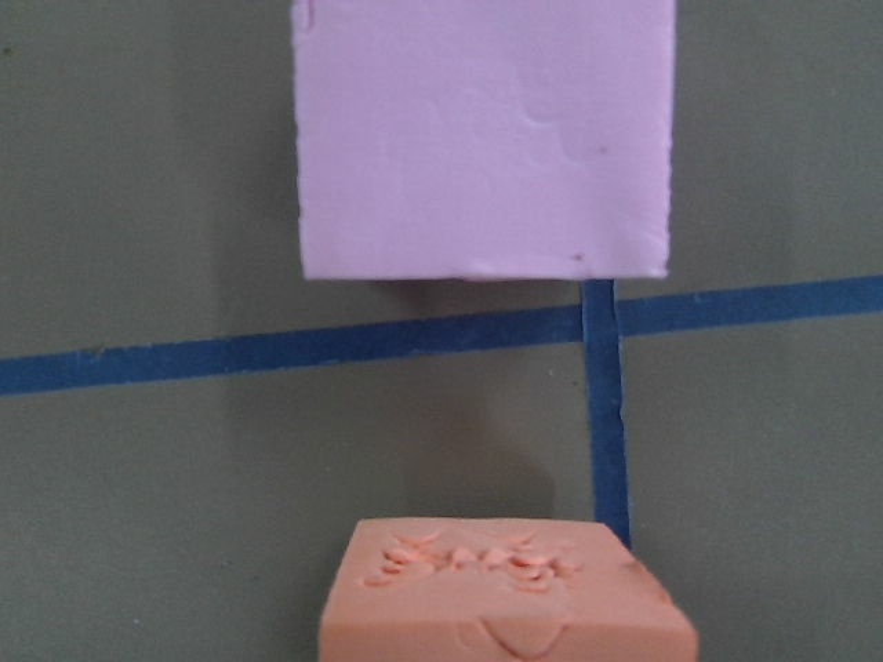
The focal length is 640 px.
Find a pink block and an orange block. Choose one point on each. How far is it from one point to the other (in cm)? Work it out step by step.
Pink block: at (483, 138), depth ≈ 10.5 cm
Orange block: at (504, 607), depth ≈ 10.9 cm
Offset across the image ≈ 7.9 cm
Depth offset = 10.9 - 10.5 = 0.4 cm
Distance = sqrt(offset across the image^2 + depth offset^2) = sqrt(7.9^2 + 0.4^2) = 7.9 cm
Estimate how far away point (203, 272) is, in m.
0.165
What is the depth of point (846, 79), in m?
0.163
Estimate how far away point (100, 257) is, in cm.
16.4
